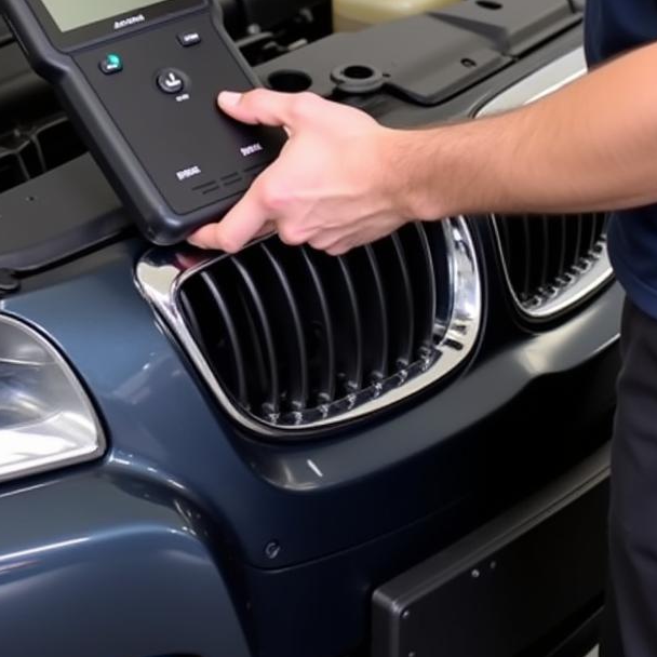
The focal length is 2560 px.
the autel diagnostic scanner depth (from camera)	1.9 metres
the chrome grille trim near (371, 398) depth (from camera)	1.9 metres
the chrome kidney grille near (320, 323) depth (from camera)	1.9 metres
